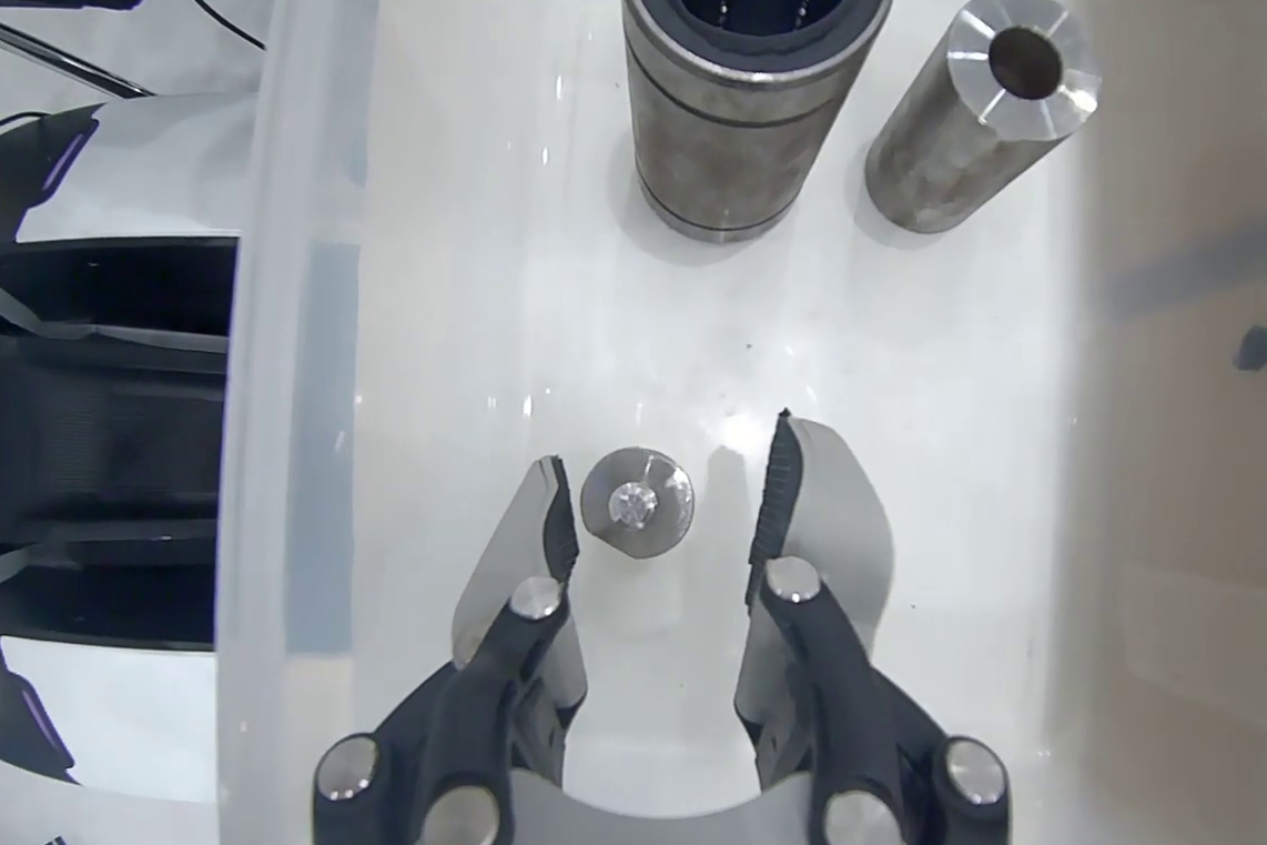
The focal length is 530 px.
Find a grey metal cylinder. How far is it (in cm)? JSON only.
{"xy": [1011, 79], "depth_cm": 11.9}
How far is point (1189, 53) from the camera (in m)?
0.122
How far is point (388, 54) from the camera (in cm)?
15.7
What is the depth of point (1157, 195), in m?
0.134
